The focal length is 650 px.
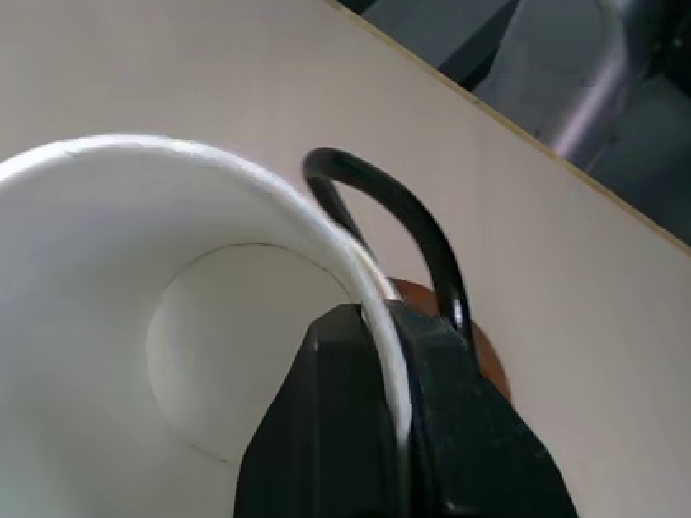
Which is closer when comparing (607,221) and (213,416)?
(213,416)

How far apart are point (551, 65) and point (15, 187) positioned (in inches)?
15.82

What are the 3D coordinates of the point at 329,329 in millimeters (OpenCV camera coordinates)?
(-2, 8, 75)

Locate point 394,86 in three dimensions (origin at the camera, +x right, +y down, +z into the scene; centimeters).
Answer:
(2.1, -7.5, 28.8)

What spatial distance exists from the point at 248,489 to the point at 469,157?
22.7cm

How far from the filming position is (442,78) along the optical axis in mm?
285

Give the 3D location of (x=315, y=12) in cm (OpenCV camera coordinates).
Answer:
(-1.4, -11.6, 30.8)

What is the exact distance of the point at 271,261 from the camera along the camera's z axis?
0.133 meters

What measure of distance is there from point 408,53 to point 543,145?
7.4 cm

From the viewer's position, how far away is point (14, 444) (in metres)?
0.095

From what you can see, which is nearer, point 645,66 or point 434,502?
point 434,502

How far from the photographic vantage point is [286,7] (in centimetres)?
31.3

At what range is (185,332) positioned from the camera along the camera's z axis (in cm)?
13.7

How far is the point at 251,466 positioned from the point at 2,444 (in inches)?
2.05

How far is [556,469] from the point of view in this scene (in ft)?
0.204

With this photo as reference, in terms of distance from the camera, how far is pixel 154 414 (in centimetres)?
13.3

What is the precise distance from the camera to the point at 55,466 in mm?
102

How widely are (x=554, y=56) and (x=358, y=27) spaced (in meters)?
0.168

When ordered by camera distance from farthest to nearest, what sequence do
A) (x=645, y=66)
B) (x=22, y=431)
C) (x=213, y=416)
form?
(x=645, y=66) → (x=213, y=416) → (x=22, y=431)

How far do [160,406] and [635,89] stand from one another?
0.384 m

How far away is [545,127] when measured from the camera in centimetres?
43.2

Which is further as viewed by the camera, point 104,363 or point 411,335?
point 104,363

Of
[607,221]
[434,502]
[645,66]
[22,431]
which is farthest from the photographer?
[645,66]
